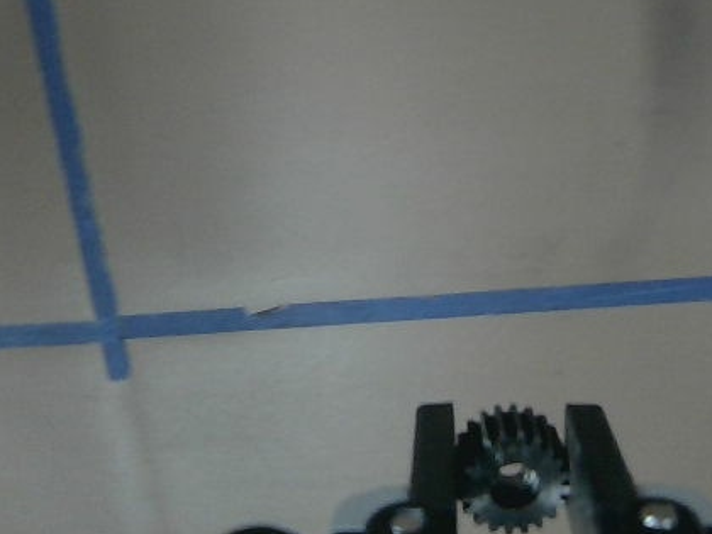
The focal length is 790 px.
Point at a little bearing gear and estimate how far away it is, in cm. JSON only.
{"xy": [512, 458], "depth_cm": 13.7}
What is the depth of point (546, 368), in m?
0.30
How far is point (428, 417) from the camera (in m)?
0.14
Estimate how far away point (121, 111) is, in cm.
28.4
